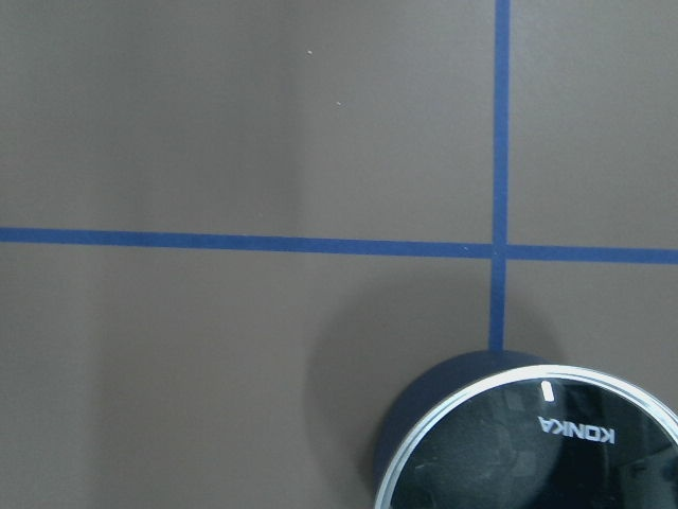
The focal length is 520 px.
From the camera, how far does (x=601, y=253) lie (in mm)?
350

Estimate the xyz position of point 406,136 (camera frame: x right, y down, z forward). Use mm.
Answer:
(15, -80, 349)

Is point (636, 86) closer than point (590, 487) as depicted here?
No

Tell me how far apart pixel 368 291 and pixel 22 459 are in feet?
0.845

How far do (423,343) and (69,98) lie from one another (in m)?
0.290

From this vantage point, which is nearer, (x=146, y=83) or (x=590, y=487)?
(x=590, y=487)

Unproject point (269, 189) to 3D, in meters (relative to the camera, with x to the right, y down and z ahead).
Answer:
(-0.077, -0.044, 0.348)

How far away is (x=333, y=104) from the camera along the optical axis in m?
0.349

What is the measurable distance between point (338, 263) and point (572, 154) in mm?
175

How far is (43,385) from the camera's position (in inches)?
13.55

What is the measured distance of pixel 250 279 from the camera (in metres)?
0.347

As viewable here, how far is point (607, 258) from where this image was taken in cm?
35.0

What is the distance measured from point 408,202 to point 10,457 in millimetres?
317

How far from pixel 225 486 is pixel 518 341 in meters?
0.219

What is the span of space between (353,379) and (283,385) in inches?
1.85

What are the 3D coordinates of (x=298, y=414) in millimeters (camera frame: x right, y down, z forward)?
(-58, 107, 346)

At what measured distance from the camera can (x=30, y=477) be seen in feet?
1.128

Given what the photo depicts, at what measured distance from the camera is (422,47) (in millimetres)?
350

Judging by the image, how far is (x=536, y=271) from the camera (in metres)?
0.350

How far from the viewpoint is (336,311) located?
0.348 meters
